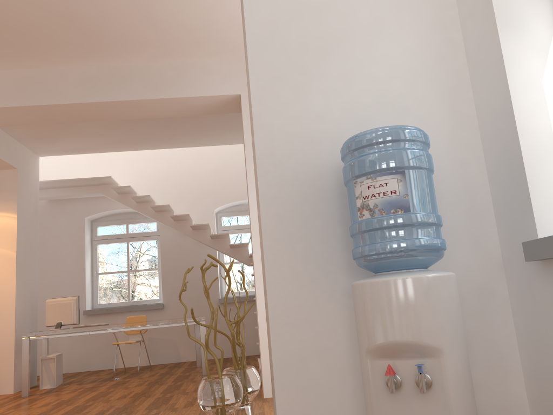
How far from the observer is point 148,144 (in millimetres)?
7334

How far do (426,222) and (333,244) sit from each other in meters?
0.52

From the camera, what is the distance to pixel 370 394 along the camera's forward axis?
5.93 feet

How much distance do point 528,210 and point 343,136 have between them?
0.88 m

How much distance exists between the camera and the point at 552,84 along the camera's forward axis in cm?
212

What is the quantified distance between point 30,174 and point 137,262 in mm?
3842

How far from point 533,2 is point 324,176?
124 centimetres

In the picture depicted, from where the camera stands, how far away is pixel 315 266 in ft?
7.22

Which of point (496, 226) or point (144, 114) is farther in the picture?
point (144, 114)

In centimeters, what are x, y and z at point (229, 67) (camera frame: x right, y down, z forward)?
(-49, -147, 502)

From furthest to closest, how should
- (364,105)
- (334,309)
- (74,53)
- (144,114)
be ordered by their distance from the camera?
(144,114), (74,53), (364,105), (334,309)

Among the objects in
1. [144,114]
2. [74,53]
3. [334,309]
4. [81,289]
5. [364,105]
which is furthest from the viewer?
[81,289]

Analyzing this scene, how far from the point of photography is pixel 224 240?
26.1 ft

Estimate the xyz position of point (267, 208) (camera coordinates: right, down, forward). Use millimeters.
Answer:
(-44, 4, 2240)

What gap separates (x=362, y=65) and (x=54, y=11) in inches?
116

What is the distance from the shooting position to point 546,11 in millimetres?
2191

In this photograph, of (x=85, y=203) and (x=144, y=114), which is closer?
(x=144, y=114)

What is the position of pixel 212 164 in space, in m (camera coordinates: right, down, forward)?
(-1.19, -0.81, 8.88)

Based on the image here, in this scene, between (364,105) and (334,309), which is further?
(364,105)

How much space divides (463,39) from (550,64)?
0.49m

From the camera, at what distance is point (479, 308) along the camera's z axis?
2204 mm

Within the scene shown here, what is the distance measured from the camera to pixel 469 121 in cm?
239

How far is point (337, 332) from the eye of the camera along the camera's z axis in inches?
84.5
